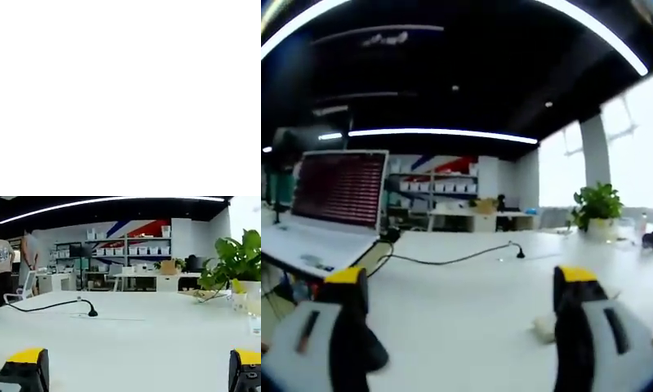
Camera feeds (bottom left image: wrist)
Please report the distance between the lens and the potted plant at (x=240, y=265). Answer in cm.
57.9 cm
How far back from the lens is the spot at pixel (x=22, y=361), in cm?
8.5 cm
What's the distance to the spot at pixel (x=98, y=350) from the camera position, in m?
0.374 m
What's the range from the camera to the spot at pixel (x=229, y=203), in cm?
325.2 cm
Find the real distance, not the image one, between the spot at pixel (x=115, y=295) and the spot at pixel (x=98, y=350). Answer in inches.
28.3 in
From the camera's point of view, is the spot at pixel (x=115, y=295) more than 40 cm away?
Yes
